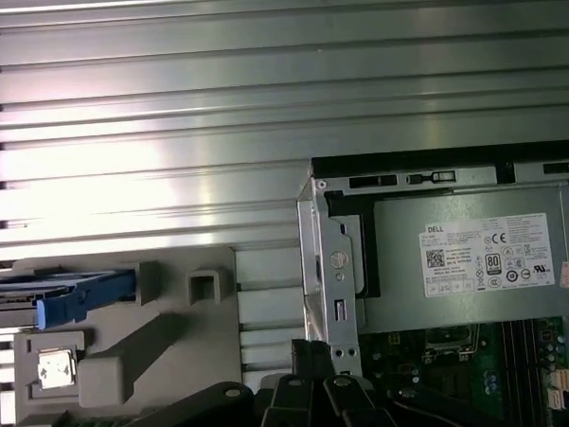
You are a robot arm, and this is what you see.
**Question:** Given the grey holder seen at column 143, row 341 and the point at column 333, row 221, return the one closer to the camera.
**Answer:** The point at column 333, row 221 sits closer.

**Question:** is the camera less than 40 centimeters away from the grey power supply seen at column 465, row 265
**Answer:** yes

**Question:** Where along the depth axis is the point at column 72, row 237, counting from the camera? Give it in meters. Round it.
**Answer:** 0.37 meters or so.

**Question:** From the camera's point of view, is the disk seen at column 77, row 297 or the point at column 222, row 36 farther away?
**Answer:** The farther one is the point at column 222, row 36.

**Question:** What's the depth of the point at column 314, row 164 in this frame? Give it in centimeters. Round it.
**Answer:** It's about 21 centimeters away.

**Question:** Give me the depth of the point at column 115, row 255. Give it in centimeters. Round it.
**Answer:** Depth: 37 centimeters.

